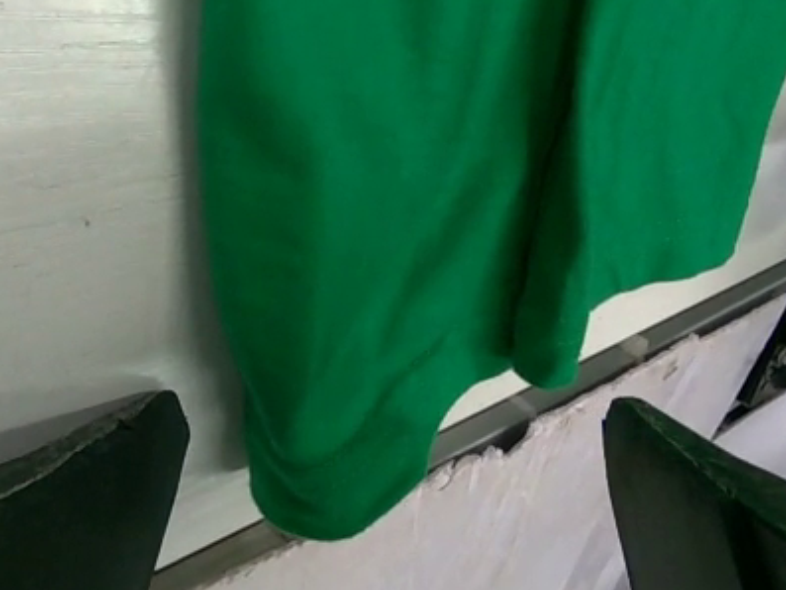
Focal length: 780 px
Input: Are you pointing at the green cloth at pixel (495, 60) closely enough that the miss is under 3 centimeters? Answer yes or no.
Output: no
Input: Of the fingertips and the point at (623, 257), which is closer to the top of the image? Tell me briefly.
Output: The point at (623, 257) is closer to the top edge than the fingertips.
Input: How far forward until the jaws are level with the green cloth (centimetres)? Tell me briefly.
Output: That'd be 6.0 centimeters.
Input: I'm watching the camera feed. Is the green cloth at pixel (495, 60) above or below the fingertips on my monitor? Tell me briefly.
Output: In the photo, the green cloth at pixel (495, 60) is above the fingertips.
